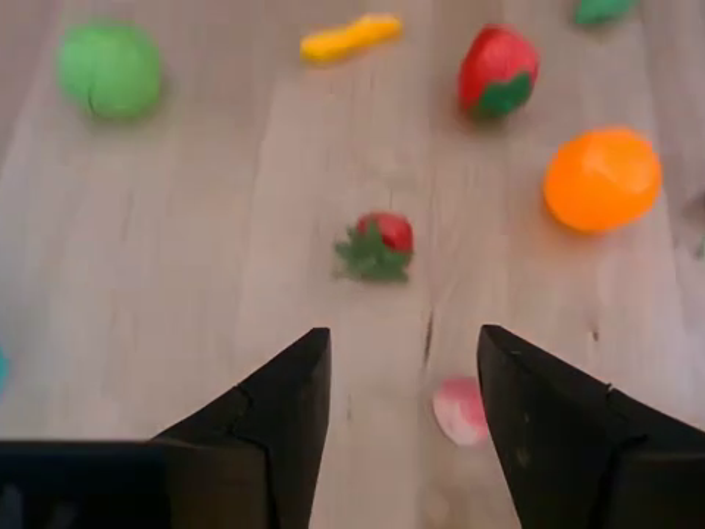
Along the line the hand is pointing, how far ahead of the fingertips does the strawberry near (376, 246) lie?
about 4.6 inches
